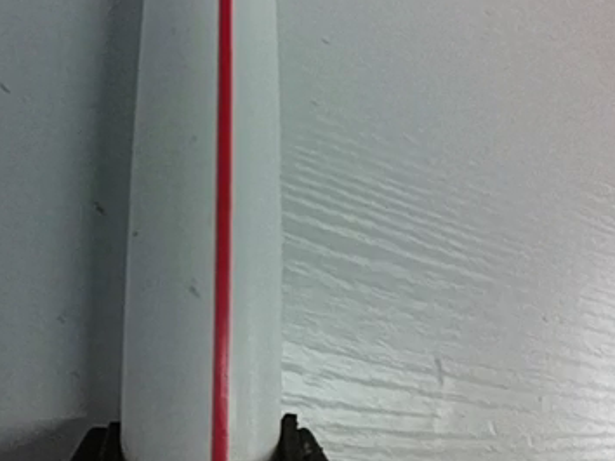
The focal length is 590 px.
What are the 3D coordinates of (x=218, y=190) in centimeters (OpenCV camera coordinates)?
(-1.5, -0.7, 9.9)

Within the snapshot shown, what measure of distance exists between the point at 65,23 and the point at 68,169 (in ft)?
0.105

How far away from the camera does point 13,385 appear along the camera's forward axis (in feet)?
0.310

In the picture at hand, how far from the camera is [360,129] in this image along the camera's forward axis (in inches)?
5.22

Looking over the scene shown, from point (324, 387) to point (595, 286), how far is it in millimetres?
87

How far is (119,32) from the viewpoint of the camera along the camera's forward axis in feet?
0.374

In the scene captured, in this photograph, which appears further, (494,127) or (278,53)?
(494,127)

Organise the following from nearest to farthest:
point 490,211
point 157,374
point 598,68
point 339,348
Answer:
point 157,374
point 339,348
point 490,211
point 598,68

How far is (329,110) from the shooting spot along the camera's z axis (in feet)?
0.428

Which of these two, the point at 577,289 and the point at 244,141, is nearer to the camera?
the point at 244,141

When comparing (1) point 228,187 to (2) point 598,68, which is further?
(2) point 598,68

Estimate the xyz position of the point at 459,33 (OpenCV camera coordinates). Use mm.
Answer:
(43, -52, 152)

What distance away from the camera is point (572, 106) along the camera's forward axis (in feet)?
0.543

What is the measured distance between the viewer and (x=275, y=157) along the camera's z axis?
112 mm

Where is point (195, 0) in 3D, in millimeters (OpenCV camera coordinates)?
(-21, -45, 108)

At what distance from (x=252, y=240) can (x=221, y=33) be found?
0.040 metres

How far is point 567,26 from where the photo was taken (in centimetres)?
17.4

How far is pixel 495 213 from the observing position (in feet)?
0.474

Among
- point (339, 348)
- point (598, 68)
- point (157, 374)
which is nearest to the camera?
point (157, 374)

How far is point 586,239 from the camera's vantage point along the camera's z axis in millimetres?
157

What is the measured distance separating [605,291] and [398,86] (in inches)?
3.34

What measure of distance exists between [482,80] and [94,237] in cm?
10.7

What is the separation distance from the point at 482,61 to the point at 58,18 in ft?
0.359
